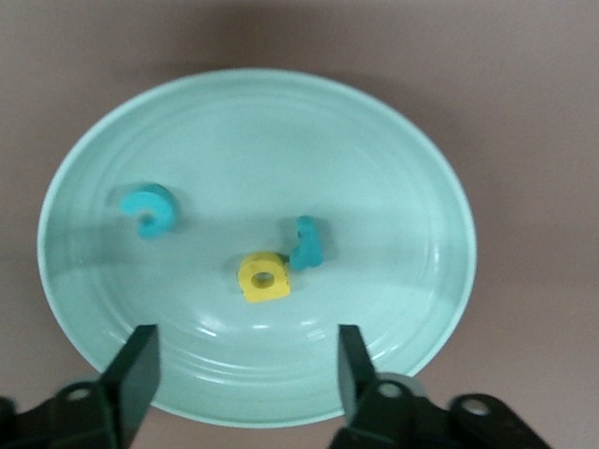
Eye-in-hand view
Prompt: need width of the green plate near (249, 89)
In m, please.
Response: ~0.193 m.

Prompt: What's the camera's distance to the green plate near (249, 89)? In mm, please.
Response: ~182 mm.

